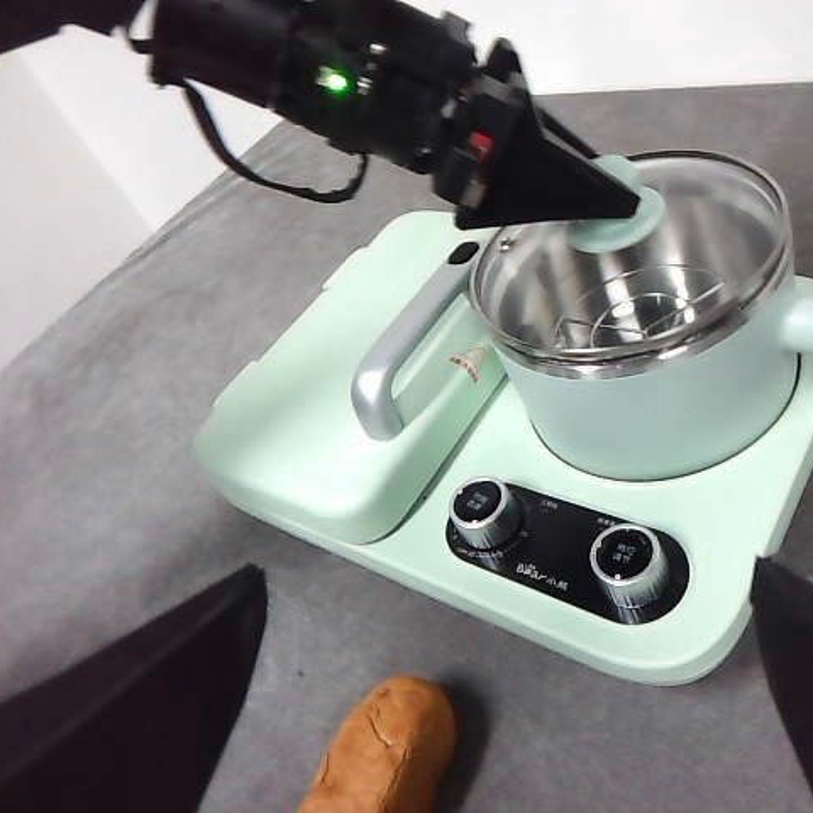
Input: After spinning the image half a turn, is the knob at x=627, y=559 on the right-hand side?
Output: no
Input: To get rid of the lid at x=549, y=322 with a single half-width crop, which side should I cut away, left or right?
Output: right
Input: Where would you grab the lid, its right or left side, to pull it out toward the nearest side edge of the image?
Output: right
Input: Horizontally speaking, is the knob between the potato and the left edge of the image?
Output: no
